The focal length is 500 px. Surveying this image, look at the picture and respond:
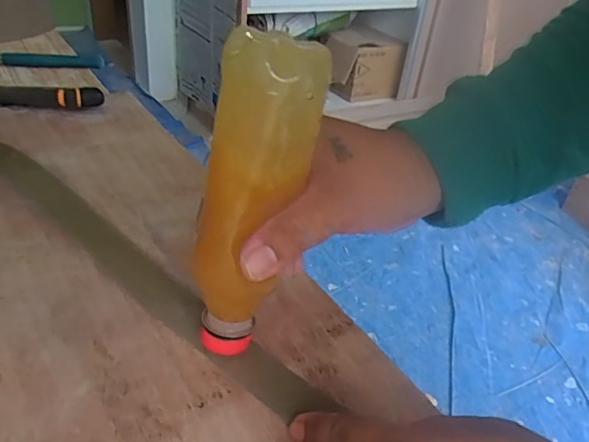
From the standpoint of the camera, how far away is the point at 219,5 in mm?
1720

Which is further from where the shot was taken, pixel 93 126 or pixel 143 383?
pixel 93 126

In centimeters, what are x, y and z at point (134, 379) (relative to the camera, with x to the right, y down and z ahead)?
(-9.0, 8.9, 28.0)

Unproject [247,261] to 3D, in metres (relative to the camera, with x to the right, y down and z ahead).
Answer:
(-0.022, 0.019, 0.239)

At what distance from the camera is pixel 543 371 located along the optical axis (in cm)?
114.3

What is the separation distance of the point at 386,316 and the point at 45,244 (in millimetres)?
964

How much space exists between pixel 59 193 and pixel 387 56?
6.016 feet

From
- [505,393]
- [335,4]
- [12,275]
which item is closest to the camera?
[12,275]

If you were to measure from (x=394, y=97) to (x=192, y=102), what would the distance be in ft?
2.87

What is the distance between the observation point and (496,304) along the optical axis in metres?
1.28

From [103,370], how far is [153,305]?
5.7 centimetres

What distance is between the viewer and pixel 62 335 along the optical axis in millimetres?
302

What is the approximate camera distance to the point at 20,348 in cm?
28.9

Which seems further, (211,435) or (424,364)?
(424,364)

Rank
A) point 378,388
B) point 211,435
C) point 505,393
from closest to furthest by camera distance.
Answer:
1. point 211,435
2. point 378,388
3. point 505,393

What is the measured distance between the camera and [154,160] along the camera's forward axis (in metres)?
0.48

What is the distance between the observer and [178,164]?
1.587 ft

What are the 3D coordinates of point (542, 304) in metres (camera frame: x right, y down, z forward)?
(0.647, 0.219, 1.324)

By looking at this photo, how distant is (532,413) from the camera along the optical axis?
1.03 metres

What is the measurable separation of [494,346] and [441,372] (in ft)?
0.56

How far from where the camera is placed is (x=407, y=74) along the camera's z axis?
7.063ft

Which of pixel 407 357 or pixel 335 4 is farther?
pixel 335 4

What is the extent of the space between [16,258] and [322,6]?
5.466 ft
